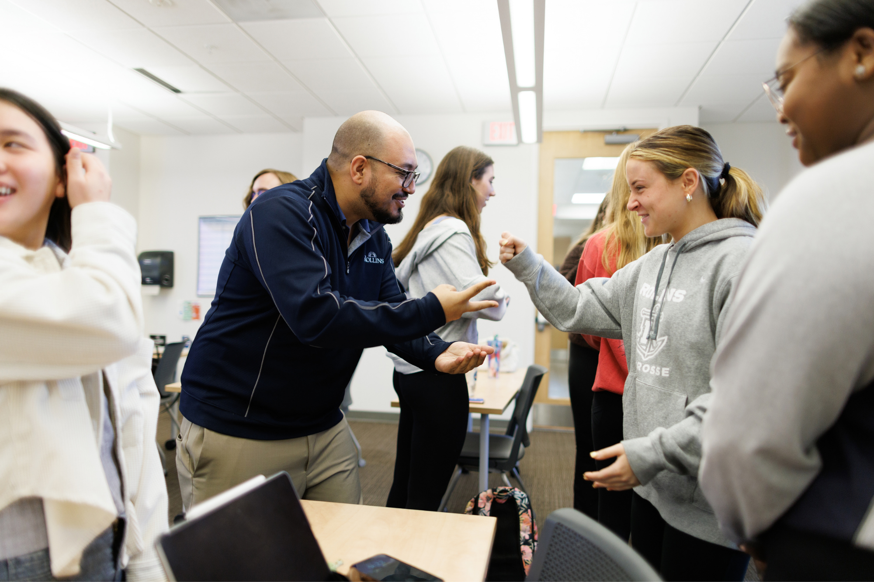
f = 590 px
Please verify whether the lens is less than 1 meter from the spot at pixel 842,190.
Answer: yes
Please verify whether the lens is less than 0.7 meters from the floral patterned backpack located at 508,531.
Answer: no
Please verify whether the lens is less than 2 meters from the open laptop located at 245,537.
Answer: yes
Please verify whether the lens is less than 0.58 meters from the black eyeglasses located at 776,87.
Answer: no
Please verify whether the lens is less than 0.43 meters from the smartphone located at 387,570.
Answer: no
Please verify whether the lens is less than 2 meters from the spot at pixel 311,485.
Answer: yes
